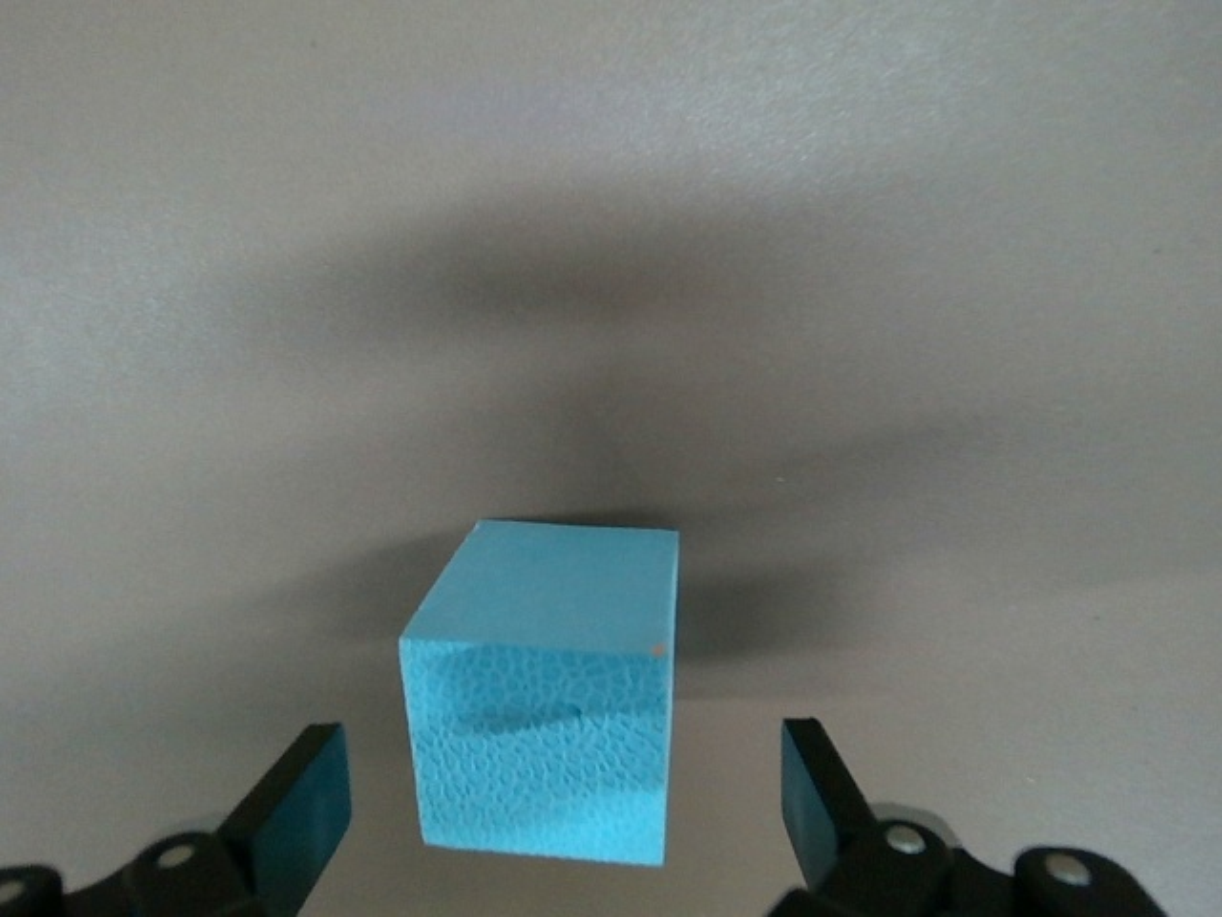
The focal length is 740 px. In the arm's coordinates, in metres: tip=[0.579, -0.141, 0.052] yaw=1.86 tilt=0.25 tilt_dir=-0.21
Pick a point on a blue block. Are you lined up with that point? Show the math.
Blue block: pixel (537, 654)
Spot straight below the gripper: (567, 728)
Error right in the picture ≈ -0.007 m
Error up in the picture ≈ 0.019 m
Picture right, in the arm's axes = (cos(yaw), sin(yaw)) = (cos(1.86), sin(1.86)) = (-0.285, 0.958)
Picture up, in the arm's axes = (-sin(yaw), cos(yaw)) = (-0.958, -0.285)
Move = error right × picture right + error up × picture up = -0.007 × (-0.285, 0.958) + 0.019 × (-0.958, -0.285) = (-0.016, -0.012) m
Goal = tip + move = (0.579, -0.141) + (-0.016, -0.012) = (0.563, -0.153) m
Length of the move = √((-0.016)² + (-0.012)²) = 0.02000 m
Lined up (within 0.02 m)? 0.02000 ≥ 0.02, so no
